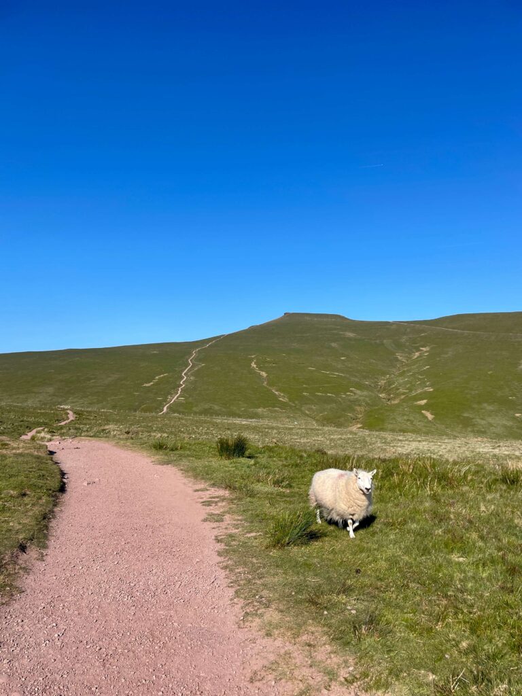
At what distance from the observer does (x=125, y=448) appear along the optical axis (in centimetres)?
2889

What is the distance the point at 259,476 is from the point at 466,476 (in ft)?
29.6

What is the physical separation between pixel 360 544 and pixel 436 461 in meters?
13.1

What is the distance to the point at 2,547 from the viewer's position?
10.3 m

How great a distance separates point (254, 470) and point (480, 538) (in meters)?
12.3

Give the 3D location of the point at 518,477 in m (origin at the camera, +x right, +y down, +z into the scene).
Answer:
(10.61, 5.34, 17.38)

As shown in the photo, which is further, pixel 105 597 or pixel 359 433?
pixel 359 433

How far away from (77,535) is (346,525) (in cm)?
793

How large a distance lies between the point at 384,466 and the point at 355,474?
7.79 metres

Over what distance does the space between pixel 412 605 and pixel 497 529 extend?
5060mm

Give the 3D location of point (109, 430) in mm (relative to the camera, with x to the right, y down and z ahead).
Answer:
(-13617, 7402, 37781)

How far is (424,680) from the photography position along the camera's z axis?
6.21 metres

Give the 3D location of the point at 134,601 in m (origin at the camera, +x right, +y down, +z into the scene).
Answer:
(-2.53, 5.10, 8.46)

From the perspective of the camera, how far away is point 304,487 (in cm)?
1898

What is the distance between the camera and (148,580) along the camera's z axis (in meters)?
9.46

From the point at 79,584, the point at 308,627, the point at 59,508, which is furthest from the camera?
the point at 59,508

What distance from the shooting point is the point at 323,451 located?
2742 cm

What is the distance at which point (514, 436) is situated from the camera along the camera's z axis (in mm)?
79000

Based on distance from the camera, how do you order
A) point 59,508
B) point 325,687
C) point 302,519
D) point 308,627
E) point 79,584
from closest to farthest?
point 325,687 → point 308,627 → point 79,584 → point 302,519 → point 59,508

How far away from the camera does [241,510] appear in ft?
48.6

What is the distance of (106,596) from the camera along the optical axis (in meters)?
8.64

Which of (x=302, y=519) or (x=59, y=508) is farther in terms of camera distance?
(x=59, y=508)

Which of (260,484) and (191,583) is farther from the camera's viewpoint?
(260,484)
